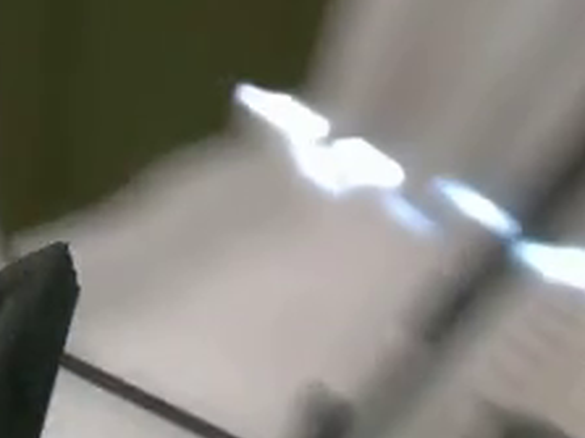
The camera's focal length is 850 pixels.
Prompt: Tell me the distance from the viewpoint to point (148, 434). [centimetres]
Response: 102.9

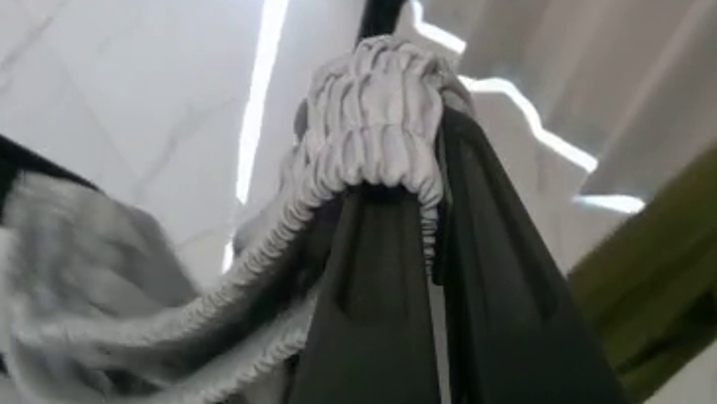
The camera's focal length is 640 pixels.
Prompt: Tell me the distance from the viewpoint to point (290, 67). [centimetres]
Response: 143.8

